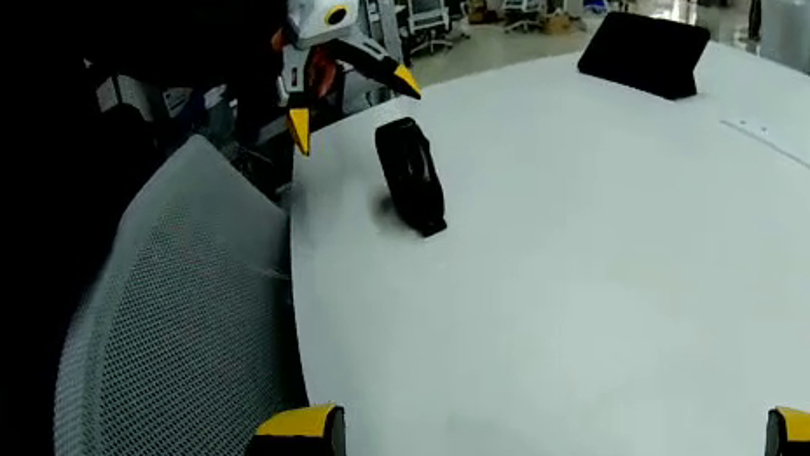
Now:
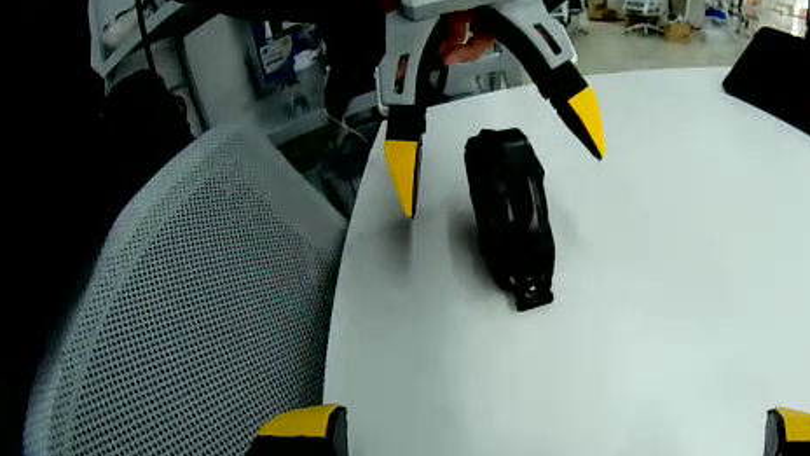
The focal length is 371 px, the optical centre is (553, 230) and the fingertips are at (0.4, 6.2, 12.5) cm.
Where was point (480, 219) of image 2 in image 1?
[391, 183]
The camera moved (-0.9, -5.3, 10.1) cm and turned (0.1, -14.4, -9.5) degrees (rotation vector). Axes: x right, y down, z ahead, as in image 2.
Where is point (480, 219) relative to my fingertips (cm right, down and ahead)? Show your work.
Same point in image 1: (391, 183)
Lens distortion: too large to triangulate
Depth by eye ≈ 23.3 cm
Right of the camera = (x − centre x) × depth / focal length = (480 − 553) × 23.3 / 371 = -4.6 cm
Down from the camera = (y − centre y) × depth / focal length = (219 − 230) × 23.3 / 371 = -0.7 cm
Offset = (right, down, depth) − fingertips = (-4.6, -0.7, 23.3) − (0.4, 6.2, 12.5) = (-5.0, -6.9, 10.8) cm
If I closed now, would that point be between the fingertips? no
